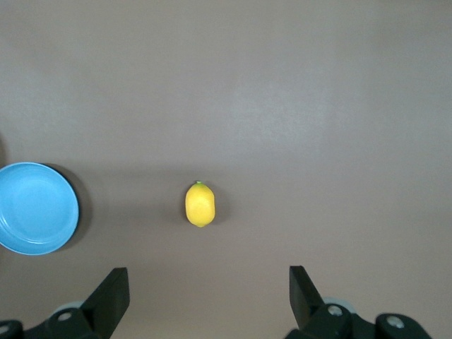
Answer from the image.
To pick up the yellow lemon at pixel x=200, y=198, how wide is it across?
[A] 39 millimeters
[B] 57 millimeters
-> B
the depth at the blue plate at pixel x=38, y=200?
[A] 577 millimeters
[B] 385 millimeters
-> A
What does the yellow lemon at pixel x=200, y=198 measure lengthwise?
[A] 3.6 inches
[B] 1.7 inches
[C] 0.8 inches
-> A
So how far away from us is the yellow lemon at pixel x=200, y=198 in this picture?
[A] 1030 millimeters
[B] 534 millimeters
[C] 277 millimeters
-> B
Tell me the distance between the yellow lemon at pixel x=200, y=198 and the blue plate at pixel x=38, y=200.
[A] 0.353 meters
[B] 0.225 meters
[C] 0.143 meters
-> A
